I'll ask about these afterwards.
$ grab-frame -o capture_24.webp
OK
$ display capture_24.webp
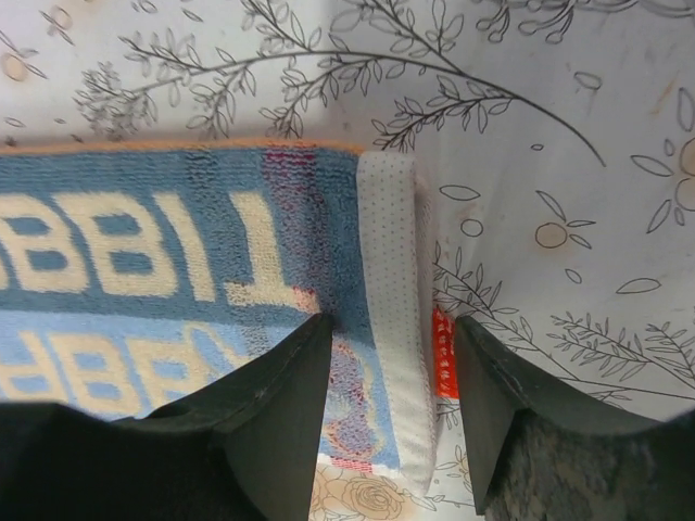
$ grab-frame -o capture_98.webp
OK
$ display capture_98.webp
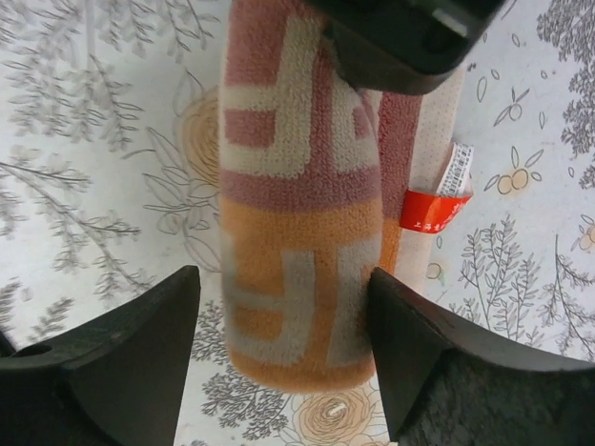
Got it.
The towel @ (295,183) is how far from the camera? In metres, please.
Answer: 0.113 meters
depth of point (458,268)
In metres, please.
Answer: 0.204 meters
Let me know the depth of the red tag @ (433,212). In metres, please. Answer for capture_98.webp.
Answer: 0.162 meters
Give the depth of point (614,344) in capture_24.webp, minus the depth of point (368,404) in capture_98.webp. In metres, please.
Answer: -0.077 meters
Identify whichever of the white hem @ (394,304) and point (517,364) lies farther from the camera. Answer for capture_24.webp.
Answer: the white hem @ (394,304)
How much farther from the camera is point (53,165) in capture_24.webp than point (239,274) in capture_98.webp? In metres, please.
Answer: 0.036 meters
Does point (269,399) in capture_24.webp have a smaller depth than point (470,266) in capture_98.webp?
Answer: yes
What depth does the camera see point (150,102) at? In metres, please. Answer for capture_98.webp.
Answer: 0.149 meters
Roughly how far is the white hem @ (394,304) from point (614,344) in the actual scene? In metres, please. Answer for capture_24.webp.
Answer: 0.069 meters
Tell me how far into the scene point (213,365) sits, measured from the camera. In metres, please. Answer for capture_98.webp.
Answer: 0.186 meters
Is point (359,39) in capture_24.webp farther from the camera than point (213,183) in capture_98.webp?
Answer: no
